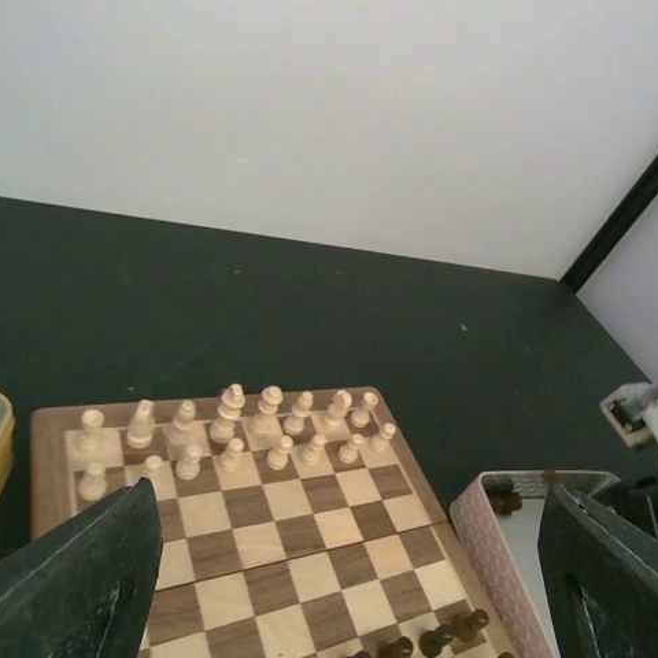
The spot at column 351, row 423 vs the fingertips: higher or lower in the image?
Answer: higher
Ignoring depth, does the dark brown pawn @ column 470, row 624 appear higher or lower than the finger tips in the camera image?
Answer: lower
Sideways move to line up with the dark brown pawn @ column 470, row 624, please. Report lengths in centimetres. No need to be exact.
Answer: 8 centimetres right
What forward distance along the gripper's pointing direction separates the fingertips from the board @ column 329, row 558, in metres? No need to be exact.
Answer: 0.19 metres
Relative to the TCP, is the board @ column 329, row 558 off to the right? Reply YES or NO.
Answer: NO
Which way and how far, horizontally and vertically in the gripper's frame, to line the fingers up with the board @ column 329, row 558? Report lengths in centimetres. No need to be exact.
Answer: 2 centimetres left, 23 centimetres down
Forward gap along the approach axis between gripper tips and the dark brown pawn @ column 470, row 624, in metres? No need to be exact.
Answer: 0.16 metres
